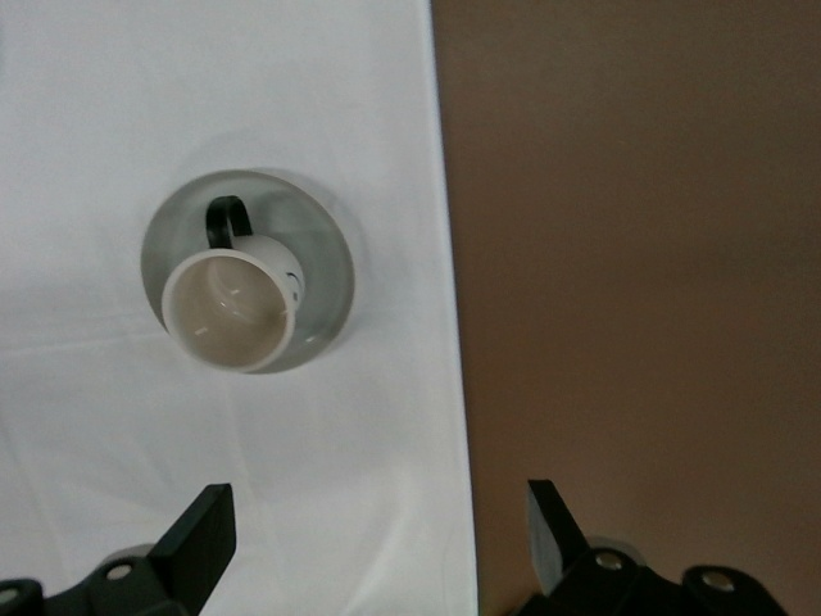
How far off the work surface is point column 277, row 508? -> around 0.0 centimetres
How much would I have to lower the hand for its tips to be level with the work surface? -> around 30.1 centimetres
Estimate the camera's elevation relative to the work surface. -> around 43.6 centimetres
